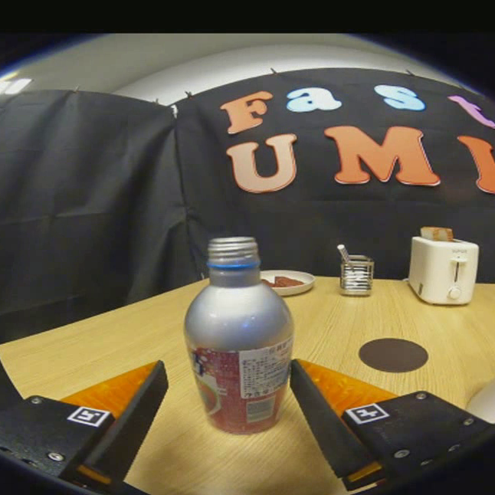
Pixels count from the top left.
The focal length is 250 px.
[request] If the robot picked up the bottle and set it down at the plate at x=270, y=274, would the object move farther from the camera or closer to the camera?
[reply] farther
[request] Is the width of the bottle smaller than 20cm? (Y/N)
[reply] Y
